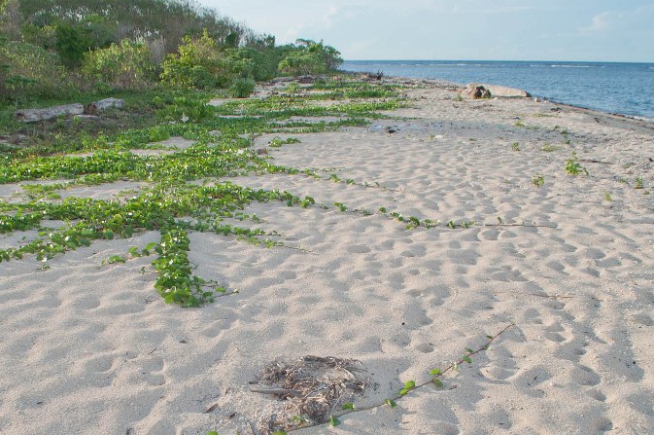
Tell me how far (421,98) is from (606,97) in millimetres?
17546

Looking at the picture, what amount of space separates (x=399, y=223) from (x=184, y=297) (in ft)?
9.14

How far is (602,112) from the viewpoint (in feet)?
69.9

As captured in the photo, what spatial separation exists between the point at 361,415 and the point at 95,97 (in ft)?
45.6

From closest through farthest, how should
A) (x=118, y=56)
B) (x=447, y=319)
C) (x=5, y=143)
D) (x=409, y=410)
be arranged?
(x=409, y=410), (x=447, y=319), (x=5, y=143), (x=118, y=56)

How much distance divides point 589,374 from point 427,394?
105 cm

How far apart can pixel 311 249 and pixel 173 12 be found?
95.1ft

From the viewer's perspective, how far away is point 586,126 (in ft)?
47.5

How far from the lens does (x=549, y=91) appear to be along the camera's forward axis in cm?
3900

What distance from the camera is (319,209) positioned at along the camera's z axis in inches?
259

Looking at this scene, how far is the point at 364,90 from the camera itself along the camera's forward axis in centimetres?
2198

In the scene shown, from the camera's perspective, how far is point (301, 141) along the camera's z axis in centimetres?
1099

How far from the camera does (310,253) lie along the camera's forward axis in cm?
526

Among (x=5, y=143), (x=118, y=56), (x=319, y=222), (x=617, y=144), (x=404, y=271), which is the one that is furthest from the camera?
(x=118, y=56)

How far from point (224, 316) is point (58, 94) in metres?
12.4

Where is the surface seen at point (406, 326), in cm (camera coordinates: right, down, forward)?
(54, 75, 401)

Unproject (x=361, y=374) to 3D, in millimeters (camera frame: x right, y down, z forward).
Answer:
(198, 920, 3383)

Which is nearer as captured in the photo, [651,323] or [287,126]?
[651,323]

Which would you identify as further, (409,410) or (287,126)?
(287,126)

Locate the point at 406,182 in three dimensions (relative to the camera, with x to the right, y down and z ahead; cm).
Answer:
(105, -46, 793)

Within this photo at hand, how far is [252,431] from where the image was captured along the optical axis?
284 cm

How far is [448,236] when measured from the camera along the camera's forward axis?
230 inches

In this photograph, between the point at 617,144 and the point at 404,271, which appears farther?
the point at 617,144
